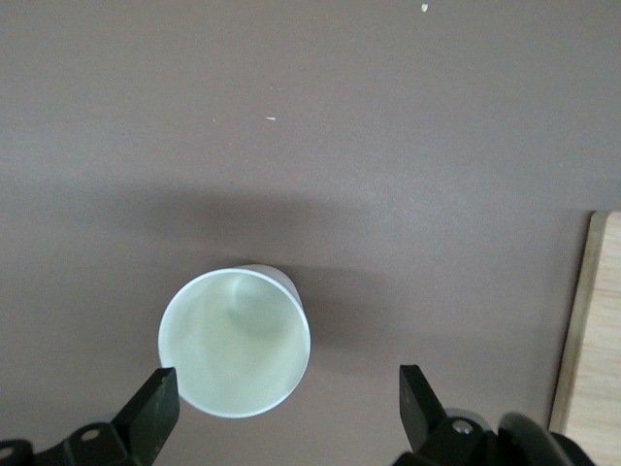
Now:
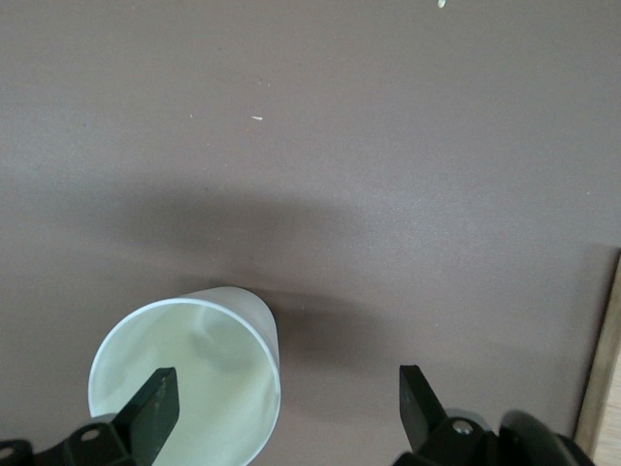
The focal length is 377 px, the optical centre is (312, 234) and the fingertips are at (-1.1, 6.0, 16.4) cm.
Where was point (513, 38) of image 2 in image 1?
[489, 34]
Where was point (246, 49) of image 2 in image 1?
[258, 59]
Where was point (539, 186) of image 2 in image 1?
[518, 161]
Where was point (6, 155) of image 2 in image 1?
[59, 165]
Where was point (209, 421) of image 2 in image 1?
[250, 373]
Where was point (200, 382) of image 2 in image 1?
[238, 345]
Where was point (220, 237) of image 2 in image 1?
[246, 223]
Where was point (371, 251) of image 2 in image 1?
[375, 227]
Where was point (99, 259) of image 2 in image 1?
[144, 248]
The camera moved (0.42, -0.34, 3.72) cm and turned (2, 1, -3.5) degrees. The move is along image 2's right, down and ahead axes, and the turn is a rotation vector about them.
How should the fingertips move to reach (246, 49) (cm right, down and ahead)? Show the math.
In image 1: (258, 59)
Lens distortion: small
Without the rotation = (258, 59) rotated by (-2, -1, 3.5) degrees = (262, 71)
Shift in y = 71 - 49 = 22 px
Pixels from centre = 71 - 234 = -163 px
Depth = (focal length · move down - pixels from centre · move ahead) / shift = (377 · (-0.34) - (-163) · 3.72) / 22 = (-128.18 - (-606.36)) / 22 = 478.18 / 22 = 21.7 cm
Right of the camera = (x - centre x) · depth / focal length = (246 - 312) · 21.7 / 377 = -3.8 cm
Down from the camera = (y - centre y) · depth / focal length = (49 - 234) · 21.7 / 377 = -10.6 cm
Offset = (right, down, depth) - fingertips = (-3.8, -10.6, 21.7) - (-1.1, 6.0, 16.4) = (-2.7, -16.6, 5.3) cm
Between the fingers? no
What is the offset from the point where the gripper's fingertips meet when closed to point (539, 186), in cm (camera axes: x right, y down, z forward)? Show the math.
In image 1: (518, 161)
Lens distortion: small
Without the rotation = (518, 161) rotated by (-2, -1, 3.5) degrees = (512, 187)
Shift in x = 512 - 539 = -27 px
Pixels from centre = 512 - 312 = 200 px
Depth = (focal length · move right - pixels from centre · move ahead) / shift = (377 · 0.42 - 200 · 3.72) / (-27) = (158.34 - 744) / (-27) = -585.66 / (-27) = 21.7 cm
Right of the camera = (x - centre x) · depth / focal length = (539 - 312) · 21.7 / 377 = 13.1 cm
Down from the camera = (y - centre y) · depth / focal length = (186 - 234) · 21.7 / 377 = -2.8 cm
Offset = (right, down, depth) - fingertips = (13.1, -2.8, 21.7) - (-1.1, 6.0, 16.4) = (14.2, -8.8, 5.3) cm
Between the fingers? no
